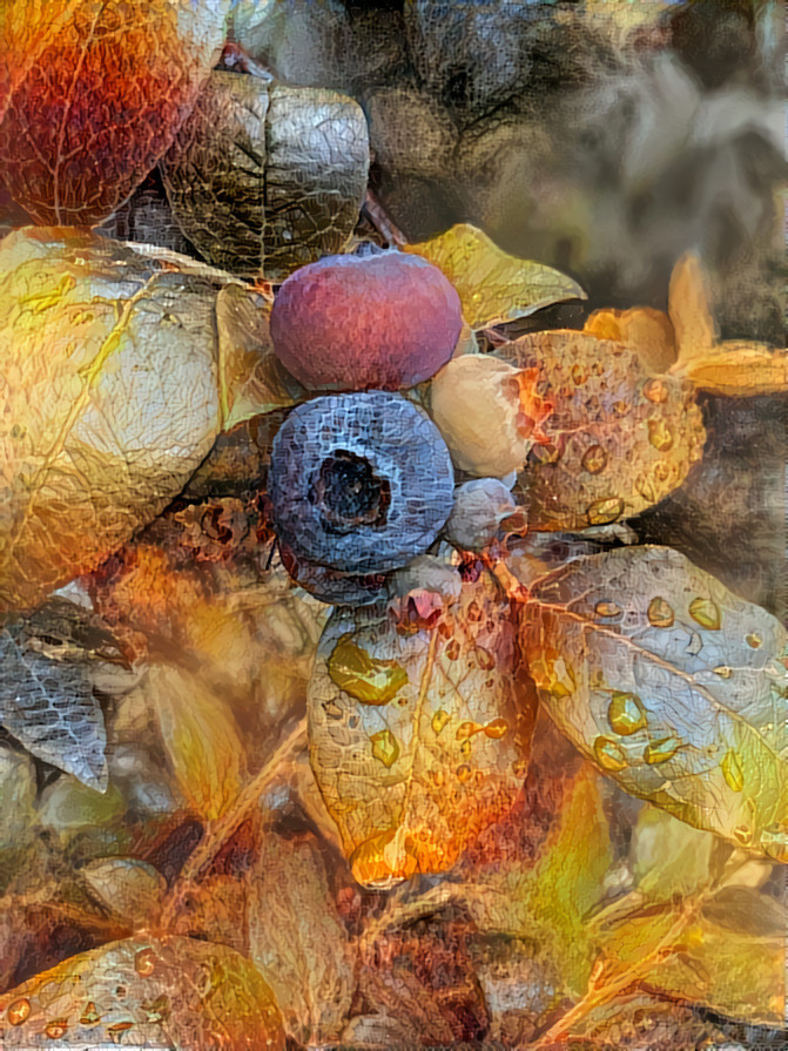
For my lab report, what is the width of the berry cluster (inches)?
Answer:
0.7 inches.
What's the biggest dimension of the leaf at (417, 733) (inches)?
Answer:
0.9 inches.
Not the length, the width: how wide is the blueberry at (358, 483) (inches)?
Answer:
0.5 inches.
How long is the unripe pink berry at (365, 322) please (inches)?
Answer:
0.5 inches.
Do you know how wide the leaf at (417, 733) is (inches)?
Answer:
0.7 inches.
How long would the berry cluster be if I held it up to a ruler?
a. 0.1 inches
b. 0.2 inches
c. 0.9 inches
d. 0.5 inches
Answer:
c.
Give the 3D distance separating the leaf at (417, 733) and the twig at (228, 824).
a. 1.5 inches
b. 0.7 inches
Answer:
b.
